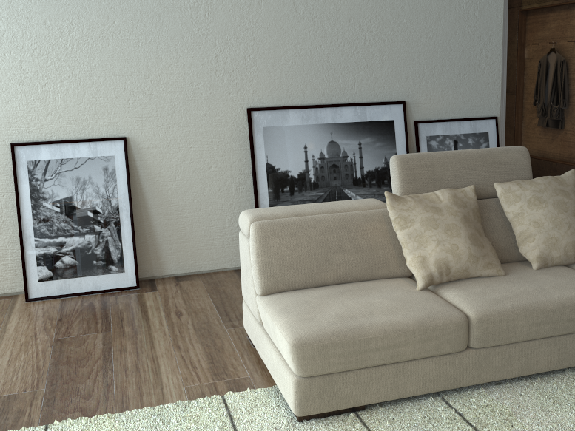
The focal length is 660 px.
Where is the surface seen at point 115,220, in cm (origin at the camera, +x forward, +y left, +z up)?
(430, 112, -3)

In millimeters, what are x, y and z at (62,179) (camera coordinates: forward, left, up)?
(4211, 1431, 231)

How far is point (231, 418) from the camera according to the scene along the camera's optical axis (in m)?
2.64

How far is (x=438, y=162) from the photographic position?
333 cm

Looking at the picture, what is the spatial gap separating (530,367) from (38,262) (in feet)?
9.78

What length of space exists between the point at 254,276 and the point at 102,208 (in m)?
1.67

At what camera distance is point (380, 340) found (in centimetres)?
259

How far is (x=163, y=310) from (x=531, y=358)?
6.94 ft

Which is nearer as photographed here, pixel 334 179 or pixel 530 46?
pixel 334 179

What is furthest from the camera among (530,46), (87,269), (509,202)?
(530,46)

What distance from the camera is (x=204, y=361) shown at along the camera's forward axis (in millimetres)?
3228

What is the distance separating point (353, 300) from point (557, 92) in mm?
5290

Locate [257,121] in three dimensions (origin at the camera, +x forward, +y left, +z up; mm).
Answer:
(4500, 203, 645)

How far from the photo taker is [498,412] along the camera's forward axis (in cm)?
259

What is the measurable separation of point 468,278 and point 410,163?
2.11ft

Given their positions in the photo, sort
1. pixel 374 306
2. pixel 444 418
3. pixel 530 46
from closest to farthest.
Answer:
1. pixel 444 418
2. pixel 374 306
3. pixel 530 46

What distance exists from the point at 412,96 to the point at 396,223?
1998mm

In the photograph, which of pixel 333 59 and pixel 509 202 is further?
pixel 333 59

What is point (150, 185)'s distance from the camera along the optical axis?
14.5 feet

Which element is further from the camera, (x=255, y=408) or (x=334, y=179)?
(x=334, y=179)

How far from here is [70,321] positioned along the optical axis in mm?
3825

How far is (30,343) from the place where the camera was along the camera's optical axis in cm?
353

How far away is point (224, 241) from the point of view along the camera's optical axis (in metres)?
4.64
